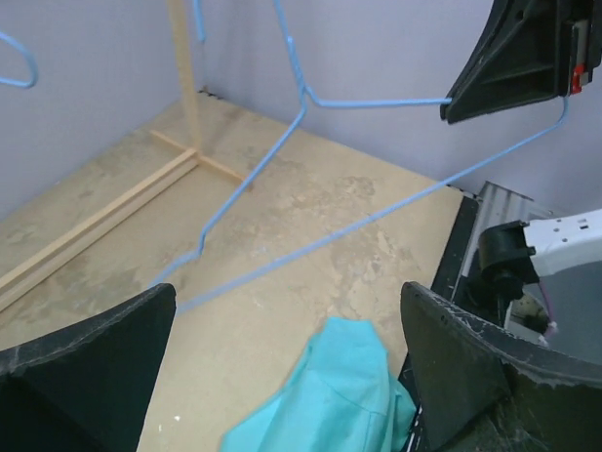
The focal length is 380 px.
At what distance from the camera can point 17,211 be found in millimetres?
679

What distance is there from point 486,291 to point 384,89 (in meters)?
0.450

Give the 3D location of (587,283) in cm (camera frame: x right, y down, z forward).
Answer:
(50.3, 10.1, 64.8)

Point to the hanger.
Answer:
[303,92]

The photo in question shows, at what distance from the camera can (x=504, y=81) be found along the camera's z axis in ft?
0.930

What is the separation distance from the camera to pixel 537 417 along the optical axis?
61mm

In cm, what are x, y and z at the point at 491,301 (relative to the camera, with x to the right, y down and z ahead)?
(29.0, 11.4, 56.8)

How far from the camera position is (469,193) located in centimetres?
81.3

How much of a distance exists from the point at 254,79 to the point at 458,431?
0.946 meters

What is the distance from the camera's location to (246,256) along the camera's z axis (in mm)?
647

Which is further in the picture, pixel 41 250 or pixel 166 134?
pixel 166 134

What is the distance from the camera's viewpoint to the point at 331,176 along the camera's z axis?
2.618ft

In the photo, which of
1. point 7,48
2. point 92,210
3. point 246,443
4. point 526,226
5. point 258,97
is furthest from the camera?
point 258,97

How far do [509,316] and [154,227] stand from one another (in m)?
0.613

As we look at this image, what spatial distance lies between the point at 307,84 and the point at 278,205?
319 millimetres

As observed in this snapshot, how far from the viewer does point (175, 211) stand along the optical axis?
701 mm

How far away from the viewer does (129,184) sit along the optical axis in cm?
74.3

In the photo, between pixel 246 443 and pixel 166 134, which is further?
pixel 166 134
